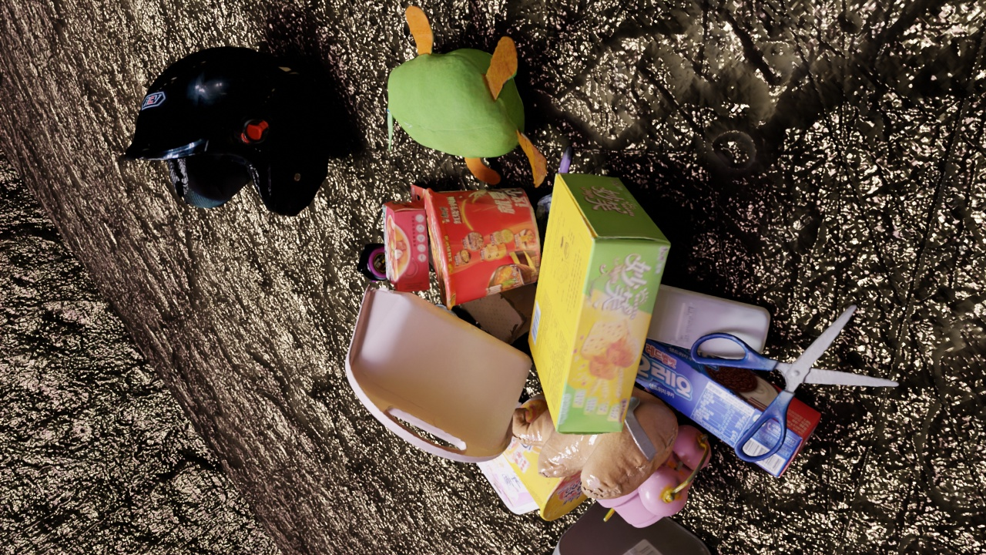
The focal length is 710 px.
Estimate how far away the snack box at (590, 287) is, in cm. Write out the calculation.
Edges: (618, 178), (573, 434)
Physical size ≈ 25.2 cm
Apparent size = √((618 − 573)² + (434 − 178)²) = 260 px
Distance from the camera = focal length × physical size / apparent size = 710 × 25.2 / 260 = 68.8 cm
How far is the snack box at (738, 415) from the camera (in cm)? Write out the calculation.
Edges: (643, 351), (802, 446)
Physical size ≈ 18.5 cm
Apparent size = √((802 − 643)² + (446 − 351)²) = 185 px
Distance from the camera = focal length × physical size / apparent size = 710 × 18.5 / 185 = 71.0 cm
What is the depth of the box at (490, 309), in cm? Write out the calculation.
Edges: (430, 261), (535, 293)
Physical size ≈ 13.8 cm
Apparent size = √((535 − 430)² + (293 − 261)²) = 110 px
Distance from the camera = focal length × physical size / apparent size = 710 × 13.8 / 110 = 89.1 cm
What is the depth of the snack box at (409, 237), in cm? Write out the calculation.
Edges: (413, 195), (418, 291)
Physical size ≈ 12.4 cm
Apparent size = √((418 − 413)² + (291 − 195)²) = 96 px
Distance from the camera = focal length × physical size / apparent size = 710 × 12.4 / 96 = 91.7 cm
